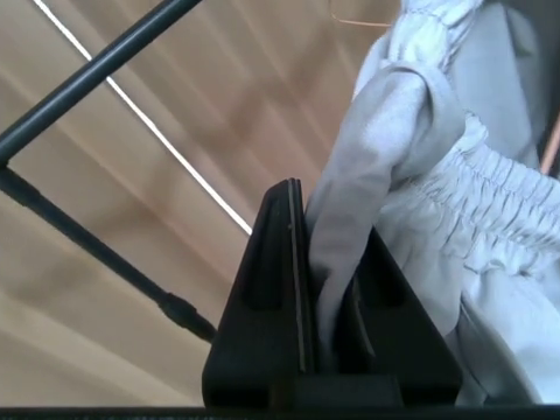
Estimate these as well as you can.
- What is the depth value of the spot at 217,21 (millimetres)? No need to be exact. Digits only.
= 626
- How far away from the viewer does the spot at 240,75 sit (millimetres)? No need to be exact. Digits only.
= 673
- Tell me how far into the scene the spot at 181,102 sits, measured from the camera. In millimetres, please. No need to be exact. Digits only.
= 641
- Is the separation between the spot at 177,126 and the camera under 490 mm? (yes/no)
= No
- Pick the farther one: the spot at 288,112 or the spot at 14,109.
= spot at 288,112
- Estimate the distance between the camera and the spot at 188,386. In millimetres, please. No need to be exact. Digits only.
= 923
